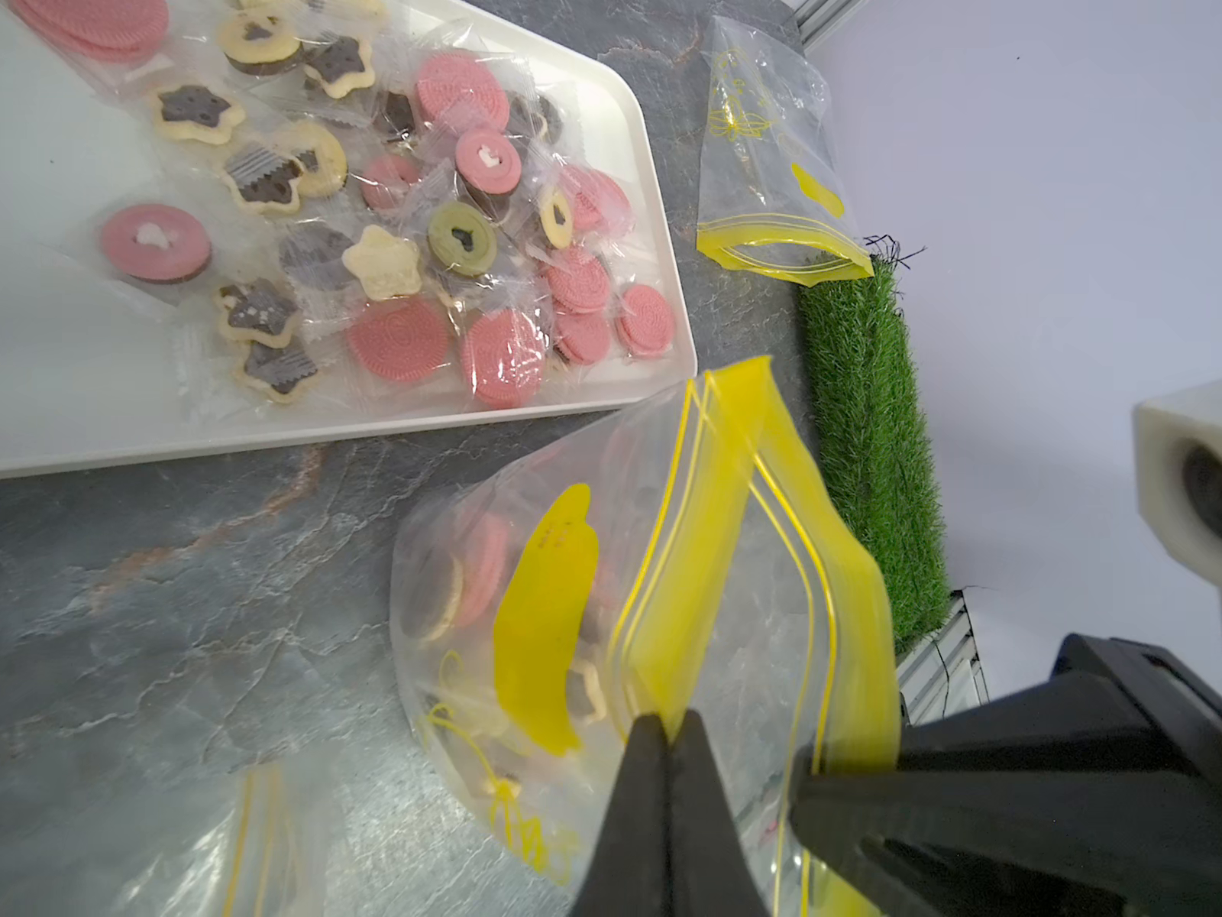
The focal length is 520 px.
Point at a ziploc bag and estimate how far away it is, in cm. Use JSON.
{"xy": [773, 199], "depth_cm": 41.9}
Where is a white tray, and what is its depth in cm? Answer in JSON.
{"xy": [45, 367], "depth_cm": 17.6}
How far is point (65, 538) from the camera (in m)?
0.176
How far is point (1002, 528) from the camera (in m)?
0.621
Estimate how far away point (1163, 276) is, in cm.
49.3
